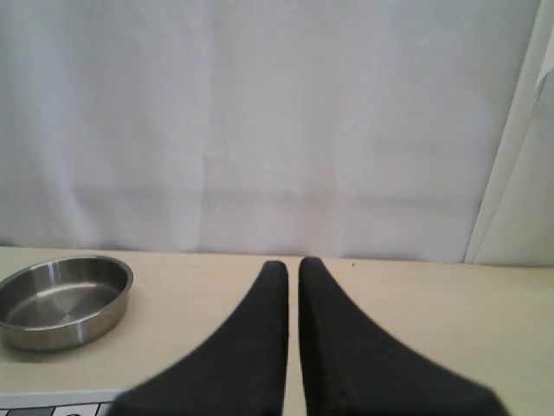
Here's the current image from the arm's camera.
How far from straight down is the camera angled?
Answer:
68°
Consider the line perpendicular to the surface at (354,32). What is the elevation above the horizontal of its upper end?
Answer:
2°
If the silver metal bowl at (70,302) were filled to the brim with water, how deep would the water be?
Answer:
4.4 centimetres
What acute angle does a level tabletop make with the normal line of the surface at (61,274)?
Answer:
19°
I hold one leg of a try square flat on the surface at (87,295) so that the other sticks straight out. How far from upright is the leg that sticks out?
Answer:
4°
